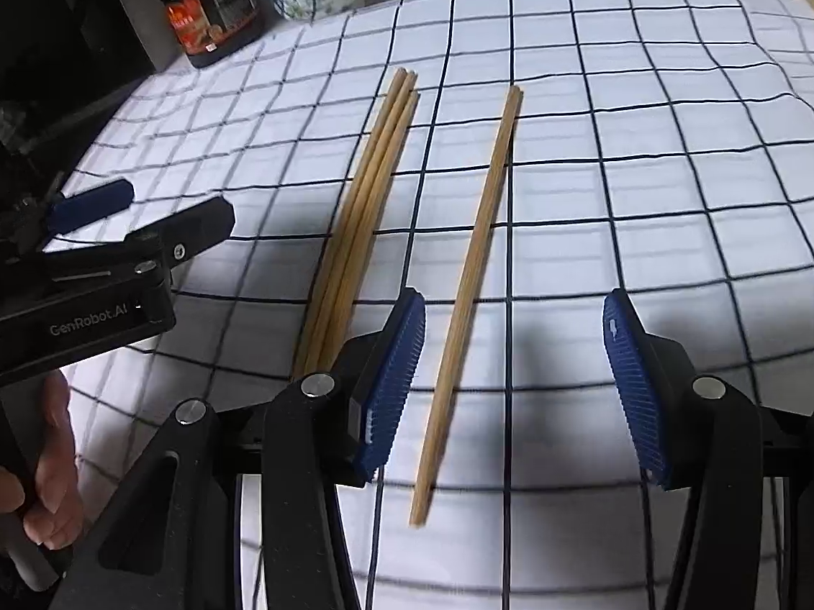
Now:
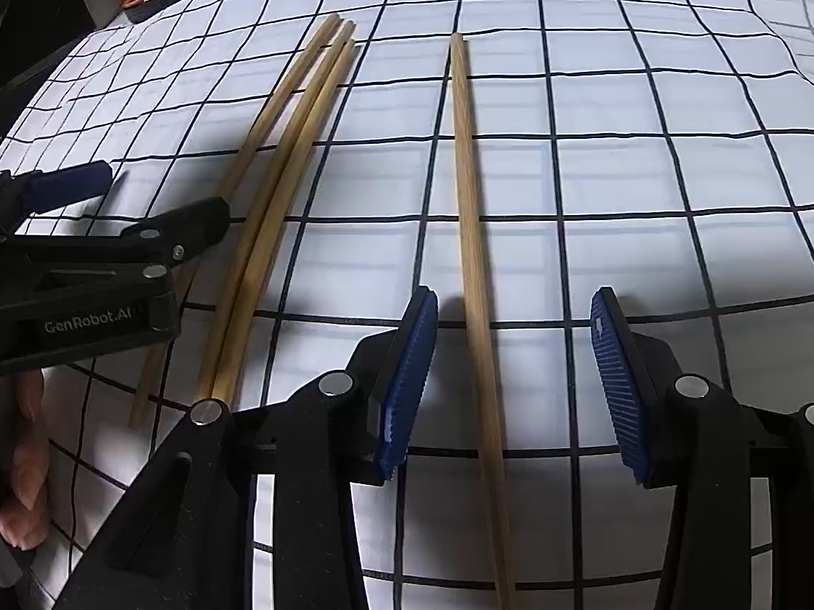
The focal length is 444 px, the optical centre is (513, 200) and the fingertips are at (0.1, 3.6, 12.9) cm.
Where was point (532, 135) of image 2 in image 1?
[579, 159]
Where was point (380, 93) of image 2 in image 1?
[459, 130]
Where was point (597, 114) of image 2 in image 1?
[631, 141]
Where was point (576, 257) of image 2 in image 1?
[621, 247]
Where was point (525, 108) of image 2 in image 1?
[572, 138]
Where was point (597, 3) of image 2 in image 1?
[625, 48]
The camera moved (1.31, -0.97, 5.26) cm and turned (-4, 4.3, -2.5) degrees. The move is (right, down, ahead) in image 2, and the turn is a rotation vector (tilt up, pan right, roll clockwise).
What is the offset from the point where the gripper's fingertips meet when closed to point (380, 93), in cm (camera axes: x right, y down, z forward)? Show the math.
Same point in image 1: (459, 130)
Lens distortion: too large to triangulate
Depth: about 19.5 cm
Right of the camera: about -6.2 cm
Down from the camera: about -5.0 cm
From the fingertips = (right, down, depth) - fingertips = (-6.2, -5.0, 19.5) - (0.1, 3.6, 12.9) = (-6.3, -8.6, 6.6) cm
Between the fingers? no
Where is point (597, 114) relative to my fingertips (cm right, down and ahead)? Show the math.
Same point in image 1: (631, 141)
Lens distortion: small
Corrected for the turn = (631, 141) rotated by (4, -4.3, 2.5) degrees = (600, 115)
Parallax in x = 600 - 597 = 3 px, too small to triangulate
Depth: about 18.2 cm
Right of the camera = (x - centre x) * depth / focal length = (597 - 513) * 18.2 / 444 = 3.4 cm
Down from the camera = (y - centre y) * depth / focal length = (114 - 200) * 18.2 / 444 = -3.5 cm
From the fingertips = (right, down, depth) - fingertips = (3.4, -3.5, 18.2) - (0.1, 3.6, 12.9) = (3.3, -7.1, 5.3) cm
Between the fingers? no
